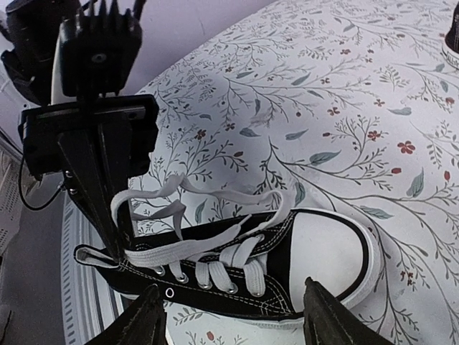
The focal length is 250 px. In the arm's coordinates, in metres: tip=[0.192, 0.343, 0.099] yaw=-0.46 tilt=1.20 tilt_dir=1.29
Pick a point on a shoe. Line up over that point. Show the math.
Shoe: pixel (242, 267)
Where the gripper would land: (271, 310)
Gap right in the image ≈ -0.012 m
Gap up in the image ≈ 0.027 m
Image right, in the arm's axes = (cos(yaw), sin(yaw)) = (cos(-0.46), sin(-0.46)) = (0.896, -0.444)
Image up, in the arm's axes = (-sin(yaw), cos(yaw)) = (0.444, 0.896)
Move = gap right × image right + gap up × image up = -0.012 × (0.896, -0.444) + 0.027 × (0.444, 0.896) = (0.001, 0.030) m
Goal = tip + move = (0.192, 0.343) + (0.001, 0.030) = (0.193, 0.373) m
Length of the move = √(0.001² + 0.030²) = 0.030 m
Lined up to begin with (within 0.02 m)? 0.030 ≥ 0.02, so no
